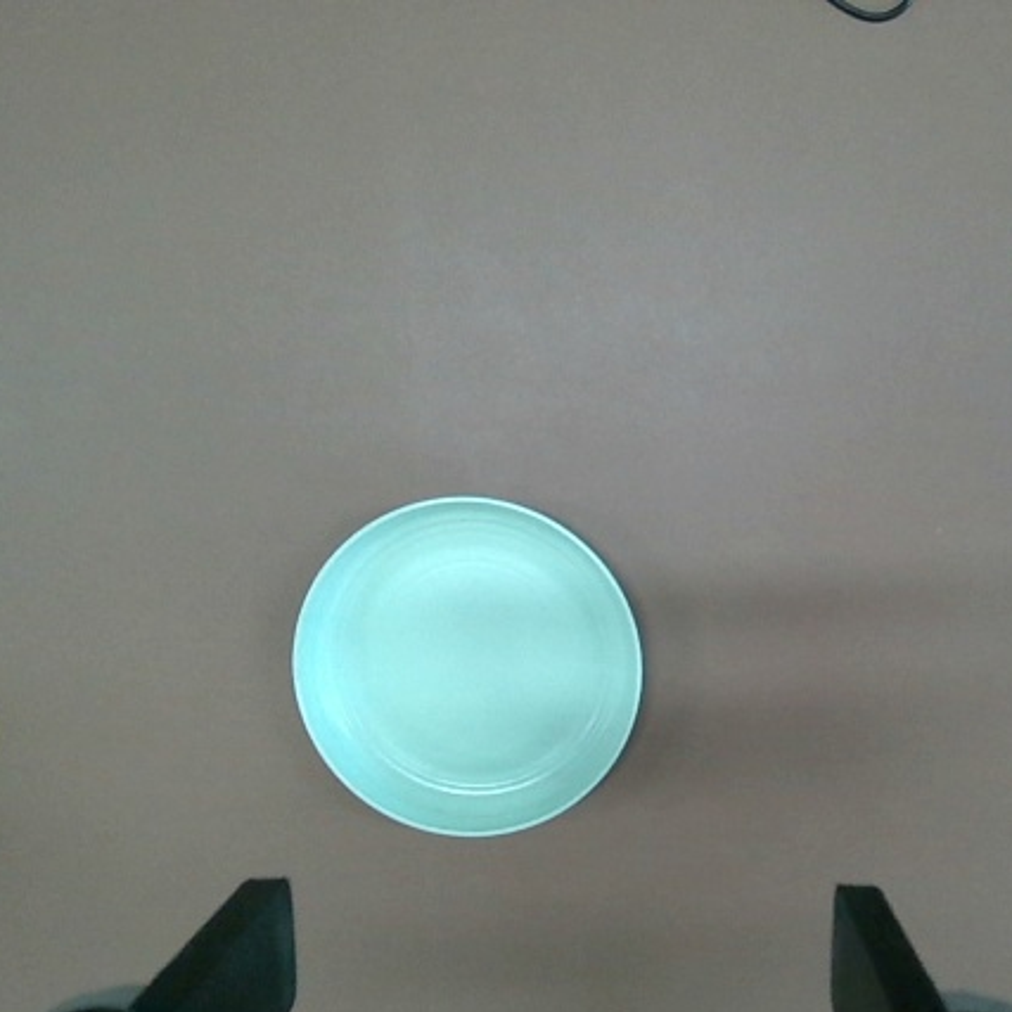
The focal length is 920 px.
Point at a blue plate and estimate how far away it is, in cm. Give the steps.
Position in the image: (468, 662)
Edge pixels: (295, 667), (641, 667)
Span in the image = 641 - 295 = 346 px
Actual span ≈ 19.9 cm
Distance from the camera = focal length * actual span / span in the image = 920 * 19.9 / 346 = 52.9 cm
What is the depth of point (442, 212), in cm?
51.1
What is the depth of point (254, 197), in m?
0.51
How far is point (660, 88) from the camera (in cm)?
50.0
